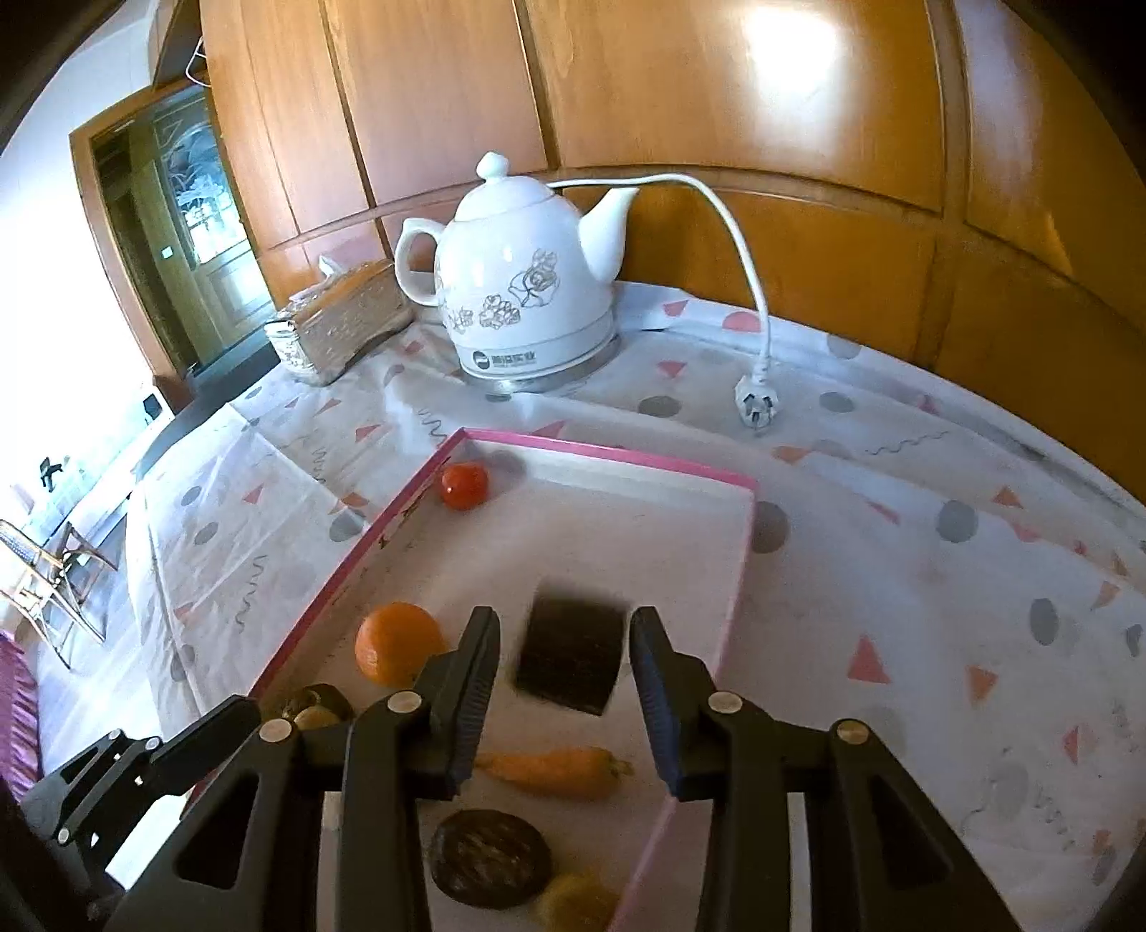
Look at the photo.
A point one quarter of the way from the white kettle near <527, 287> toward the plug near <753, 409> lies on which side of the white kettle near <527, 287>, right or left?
right
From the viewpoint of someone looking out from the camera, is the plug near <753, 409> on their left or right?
right
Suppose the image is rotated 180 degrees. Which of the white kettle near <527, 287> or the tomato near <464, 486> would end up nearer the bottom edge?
the white kettle
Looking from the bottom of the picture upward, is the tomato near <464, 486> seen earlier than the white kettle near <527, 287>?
yes
